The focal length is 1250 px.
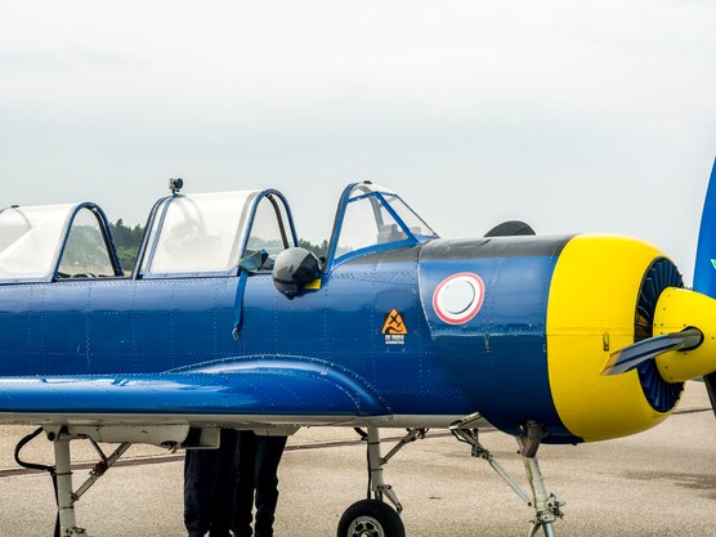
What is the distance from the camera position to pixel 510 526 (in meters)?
11.0

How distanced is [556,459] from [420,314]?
8.62 meters

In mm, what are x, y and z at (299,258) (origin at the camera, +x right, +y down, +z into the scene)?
(-386, -68, 8205)

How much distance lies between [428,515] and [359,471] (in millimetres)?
3076

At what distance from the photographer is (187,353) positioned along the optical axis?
8685 mm

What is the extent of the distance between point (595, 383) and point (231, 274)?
8.85 feet

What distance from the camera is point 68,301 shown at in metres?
9.17

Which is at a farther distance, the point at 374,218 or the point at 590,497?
the point at 590,497

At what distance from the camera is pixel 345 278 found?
27.1ft

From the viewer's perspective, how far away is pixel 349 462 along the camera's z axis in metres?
15.4

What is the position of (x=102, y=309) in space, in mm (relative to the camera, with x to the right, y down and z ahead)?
(-1841, 297, 8984)

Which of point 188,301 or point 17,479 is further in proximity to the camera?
point 17,479

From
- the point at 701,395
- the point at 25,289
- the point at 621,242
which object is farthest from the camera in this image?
the point at 701,395

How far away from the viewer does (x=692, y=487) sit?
1348cm

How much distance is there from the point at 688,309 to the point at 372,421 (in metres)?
2.18

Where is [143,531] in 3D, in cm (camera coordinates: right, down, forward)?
(-185, 227, 1076)

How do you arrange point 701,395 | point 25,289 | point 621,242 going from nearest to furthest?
point 621,242 → point 25,289 → point 701,395

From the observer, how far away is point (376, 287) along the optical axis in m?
8.09

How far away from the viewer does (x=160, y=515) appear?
37.8 feet

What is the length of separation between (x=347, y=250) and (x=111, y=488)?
590cm

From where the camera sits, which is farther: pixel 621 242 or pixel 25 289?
pixel 25 289

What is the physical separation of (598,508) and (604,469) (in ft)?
10.2

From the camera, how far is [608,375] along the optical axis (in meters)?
7.35
